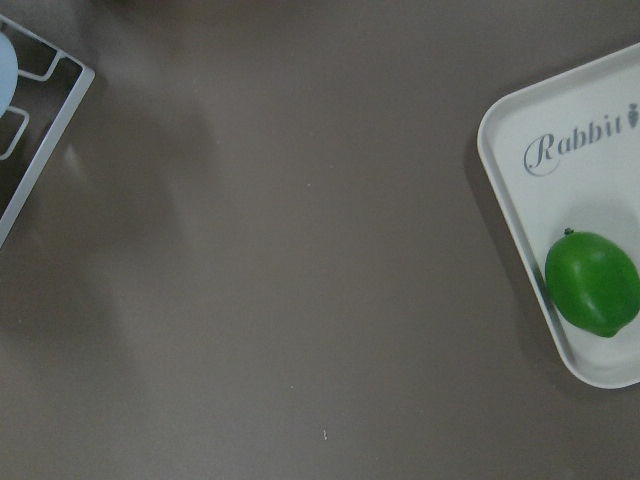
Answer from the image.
The spot at pixel column 362, row 303 is at a depth of 35 centimetres.
In camera coordinates, the spot at pixel column 431, row 380 has a depth of 35 centimetres.
Going straight from the spot at pixel column 485, row 355 to the spot at pixel column 362, row 303 covers 10 centimetres.
Between the spot at pixel column 43, row 234 and the spot at pixel column 431, row 380, the distance is 33 centimetres.
In this image, the depth of the spot at pixel column 43, row 234 is roughly 38 centimetres.
Looking through the camera, the spot at pixel column 485, row 355 is about 34 centimetres away.
